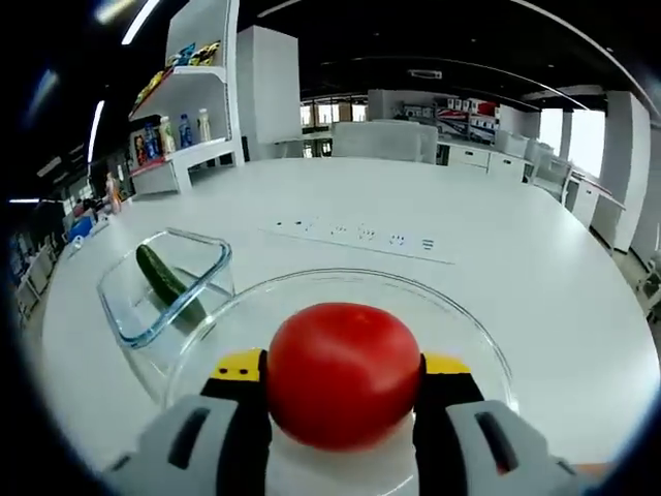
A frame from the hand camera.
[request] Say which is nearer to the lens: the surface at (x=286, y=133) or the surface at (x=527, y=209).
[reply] From the camera's viewpoint, the closer of the surface at (x=286, y=133) and the surface at (x=527, y=209) is the surface at (x=527, y=209).
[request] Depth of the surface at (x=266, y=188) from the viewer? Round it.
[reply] Looking through the camera, the surface at (x=266, y=188) is about 21 inches away.
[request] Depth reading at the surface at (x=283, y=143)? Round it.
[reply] The estimated depth of the surface at (x=283, y=143) from the camera is 101 inches.
